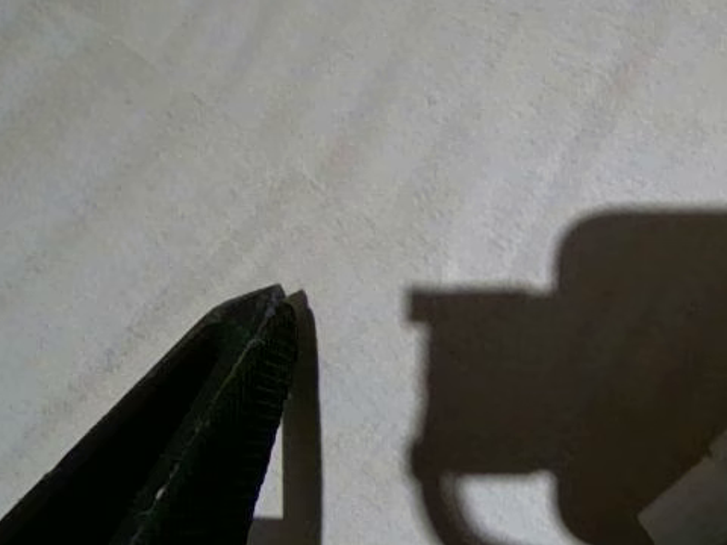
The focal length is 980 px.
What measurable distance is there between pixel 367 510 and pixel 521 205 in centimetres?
4.3

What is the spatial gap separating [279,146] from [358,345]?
0.089ft

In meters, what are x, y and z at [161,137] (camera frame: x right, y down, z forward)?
(-0.024, -0.017, 0.134)

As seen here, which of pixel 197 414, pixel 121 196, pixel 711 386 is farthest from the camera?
pixel 121 196

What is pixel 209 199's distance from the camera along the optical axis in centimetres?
13.2

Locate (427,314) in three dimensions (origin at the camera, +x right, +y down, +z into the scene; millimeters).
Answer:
(8, 5, 122)

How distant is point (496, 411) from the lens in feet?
0.390

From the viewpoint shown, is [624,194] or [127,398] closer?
[127,398]

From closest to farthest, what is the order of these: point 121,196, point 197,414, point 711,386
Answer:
point 197,414 → point 711,386 → point 121,196

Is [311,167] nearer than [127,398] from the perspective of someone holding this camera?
No

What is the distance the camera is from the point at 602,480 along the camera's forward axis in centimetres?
11.4

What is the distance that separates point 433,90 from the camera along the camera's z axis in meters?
0.124

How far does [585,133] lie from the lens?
0.118m

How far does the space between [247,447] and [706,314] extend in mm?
55

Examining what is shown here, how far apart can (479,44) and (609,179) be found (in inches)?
0.92

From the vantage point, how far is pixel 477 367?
120 millimetres

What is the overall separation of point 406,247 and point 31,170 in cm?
5.0

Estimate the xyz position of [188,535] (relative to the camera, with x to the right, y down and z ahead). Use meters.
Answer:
(-0.014, 0.022, 0.086)

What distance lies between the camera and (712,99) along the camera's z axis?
114 millimetres

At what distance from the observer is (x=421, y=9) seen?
126 millimetres

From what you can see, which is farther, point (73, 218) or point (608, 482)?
point (73, 218)

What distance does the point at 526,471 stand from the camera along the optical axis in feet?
0.384

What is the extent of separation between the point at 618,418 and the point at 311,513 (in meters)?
0.040
